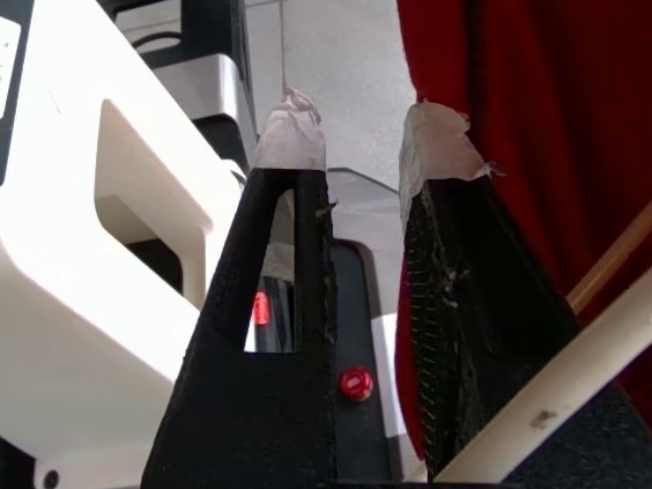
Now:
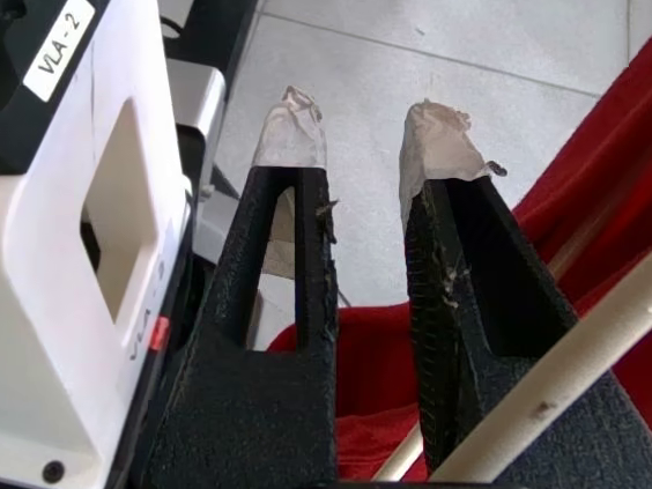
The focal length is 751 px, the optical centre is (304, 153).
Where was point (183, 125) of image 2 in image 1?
[207, 116]
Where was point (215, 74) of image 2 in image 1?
[222, 59]
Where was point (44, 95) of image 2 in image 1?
out of view
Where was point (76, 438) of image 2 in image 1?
hidden
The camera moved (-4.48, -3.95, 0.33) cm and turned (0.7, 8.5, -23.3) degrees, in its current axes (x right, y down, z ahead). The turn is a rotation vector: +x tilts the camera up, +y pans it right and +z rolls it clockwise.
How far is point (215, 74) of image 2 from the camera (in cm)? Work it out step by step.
Match in image 1: (222, 59)
Lens distortion: small
Without the rotation = (222, 59) rotated by (-0.7, -8.5, 23.3) degrees = (154, 18)
Parallax in x = 154 - 215 = -61 px
Pixels from centre = 154 - 304 = -150 px
Depth = (focal length * move right - pixels from centre * move ahead) / parallax = (751 * (-4.48) - (-150) * 0.33) / (-61) = (-3364.48 - (-49.5)) / (-61) = -3314.98 / (-61) = 54.3 cm
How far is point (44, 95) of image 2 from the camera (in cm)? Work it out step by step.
Match in image 1: out of view, so can't triangulate
Depth by eye: about 23.1 cm
